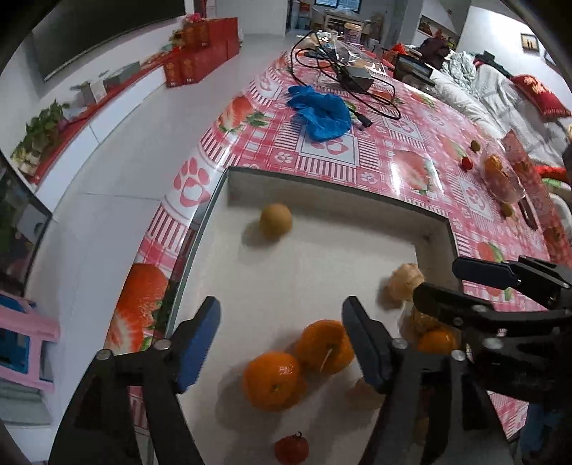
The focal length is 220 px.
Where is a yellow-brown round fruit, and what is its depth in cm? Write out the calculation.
Pixel: (275, 219)
Edge pixels: (260, 230), (290, 211)
Size in pixels = √((290 − 260)² + (230 − 211)²) = 36 px
Actual size ≈ 2.8 cm
Depth = focal length × actual size / size in pixels = 220 × 2.8 / 36 = 17.1 cm
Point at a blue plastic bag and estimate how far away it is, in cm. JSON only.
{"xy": [321, 112], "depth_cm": 26.3}
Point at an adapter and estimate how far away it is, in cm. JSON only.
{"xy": [354, 77], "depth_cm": 31.2}
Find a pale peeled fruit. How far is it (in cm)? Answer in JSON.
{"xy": [404, 281], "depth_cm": 14.5}
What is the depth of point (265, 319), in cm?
14.8
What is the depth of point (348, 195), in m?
0.171
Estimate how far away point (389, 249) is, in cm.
18.0
